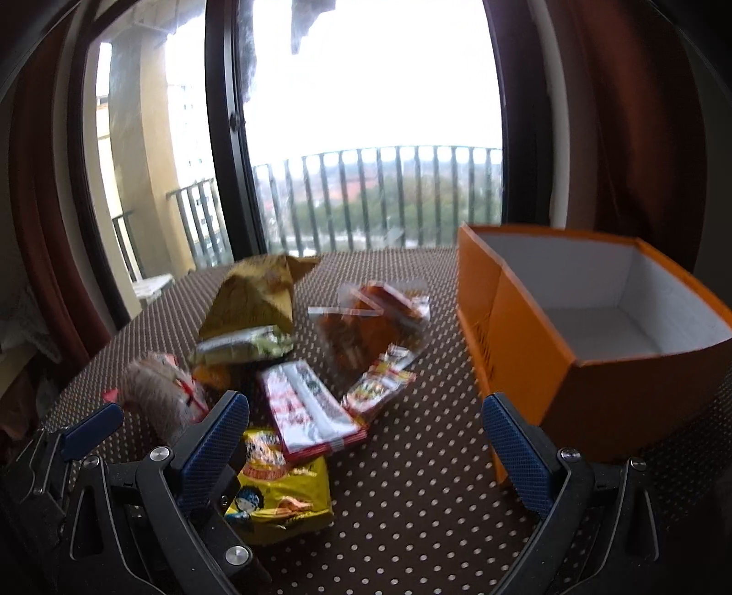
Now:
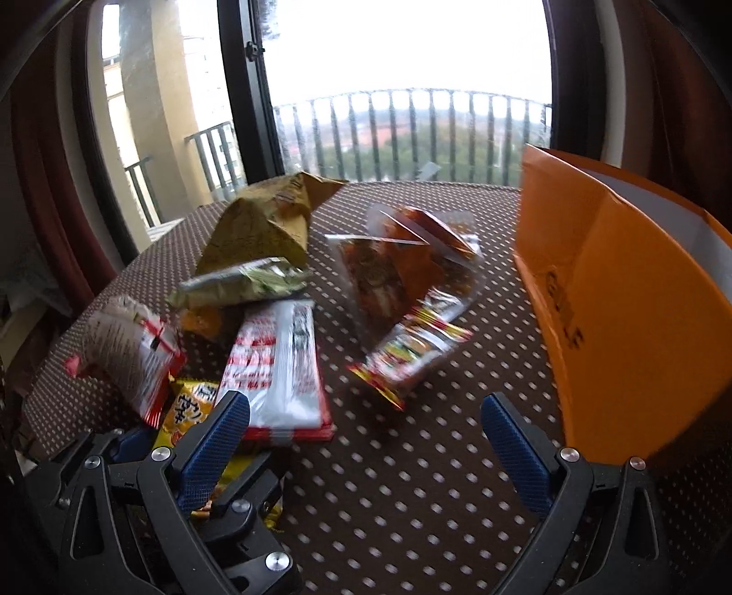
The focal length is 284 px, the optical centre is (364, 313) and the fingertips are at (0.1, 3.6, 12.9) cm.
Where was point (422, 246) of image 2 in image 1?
[379, 317]
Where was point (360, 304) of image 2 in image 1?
[336, 360]
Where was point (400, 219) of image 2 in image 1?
[364, 294]
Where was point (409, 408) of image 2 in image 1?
[373, 430]
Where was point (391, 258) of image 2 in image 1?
[357, 326]
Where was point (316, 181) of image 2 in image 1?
[296, 261]
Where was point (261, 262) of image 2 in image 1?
[260, 331]
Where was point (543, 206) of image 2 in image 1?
[470, 275]
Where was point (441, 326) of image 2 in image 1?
[395, 372]
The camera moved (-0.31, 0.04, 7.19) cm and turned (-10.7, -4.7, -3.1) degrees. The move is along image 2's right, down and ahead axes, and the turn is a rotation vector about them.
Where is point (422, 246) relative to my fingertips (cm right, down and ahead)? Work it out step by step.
Same point in image 1: (379, 317)
Lens distortion: too large to triangulate
Depth by eye ≈ 20.4 cm
Right of the camera ≈ 4.3 cm
Down from the camera ≈ -4.9 cm
From the fingertips = (right, down, depth) − fingertips = (4.3, -4.9, 20.4) − (0.1, 3.6, 12.9) = (4.2, -8.5, 7.5) cm
Would the fingertips close on that exact spot? no
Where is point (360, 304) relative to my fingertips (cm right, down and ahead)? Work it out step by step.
Same point in image 1: (336, 360)
Lens distortion: small
Without the rotation = (336, 360) rotated by (10.7, 4.7, 3.1) degrees = (359, 306)
Shift in y = 306 − 304 = 2 px, too small to triangulate
Depth by eye ≈ 19.2 cm
Right of the camera = (x − centre x) × depth / focal length = (360 − 364) × 19.2 / 284 = -0.3 cm
Down from the camera = (y − centre y) × depth / focal length = (304 − 313) × 19.2 / 284 = -0.6 cm
From the fingertips = (right, down, depth) − fingertips = (-0.3, -0.6, 19.2) − (0.1, 3.6, 12.9) = (-0.4, -4.2, 6.3) cm
Would the fingertips close on that exact spot? no
